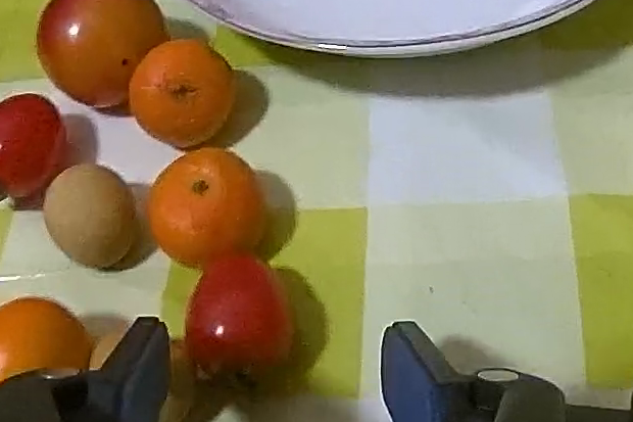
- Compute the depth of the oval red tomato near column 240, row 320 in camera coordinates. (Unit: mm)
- roughly 177 mm
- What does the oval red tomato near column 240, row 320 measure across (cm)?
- roughly 2.5 cm
